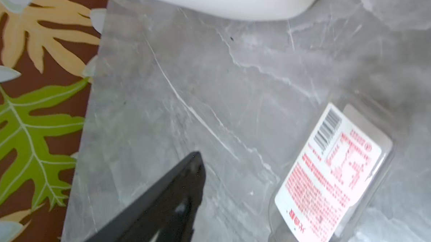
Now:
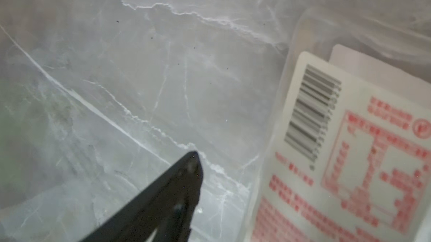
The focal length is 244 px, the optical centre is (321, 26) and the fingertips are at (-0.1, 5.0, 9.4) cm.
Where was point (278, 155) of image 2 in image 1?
[309, 144]
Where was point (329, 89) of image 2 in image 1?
[337, 121]
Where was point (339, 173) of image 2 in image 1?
[332, 158]
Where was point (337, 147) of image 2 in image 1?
[334, 147]
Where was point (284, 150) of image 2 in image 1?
[312, 143]
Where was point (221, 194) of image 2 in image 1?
[267, 182]
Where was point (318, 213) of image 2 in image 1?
[320, 173]
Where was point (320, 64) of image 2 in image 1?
[335, 110]
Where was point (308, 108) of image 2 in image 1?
[326, 127]
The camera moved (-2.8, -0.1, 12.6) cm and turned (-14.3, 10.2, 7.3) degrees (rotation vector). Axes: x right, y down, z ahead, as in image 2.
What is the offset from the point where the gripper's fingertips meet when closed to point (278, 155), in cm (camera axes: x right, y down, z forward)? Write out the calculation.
Match in image 1: (309, 144)
Lens distortion: small, but non-square pixels can throw off triangulation
Depth by eye ≈ 8.6 cm
Right of the camera ≈ -1.5 cm
Down from the camera ≈ 4.2 cm
Offset = (right, down, depth) − fingertips = (-1.5, 4.2, 8.6) − (-0.1, 5.0, 9.4) = (-1.4, -0.8, -0.8) cm
Between the fingers? maybe
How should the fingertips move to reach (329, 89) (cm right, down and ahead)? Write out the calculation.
Match in image 1: (337, 121)
Lens distortion: small, but non-square pixels can throw off triangulation
Depth by eye ≈ 7.8 cm
Right of the camera = (x − centre x) × depth / focal length = (329 − 321) × 7.8 / 244 = 0.3 cm
Down from the camera = (y − centre y) × depth / focal length = (89 − 26) × 7.8 / 244 = 2.0 cm
Offset = (right, down, depth) − fingertips = (0.3, 2.0, 7.8) − (-0.1, 5.0, 9.4) = (0.4, -3.0, -1.6) cm
Between the fingers? no
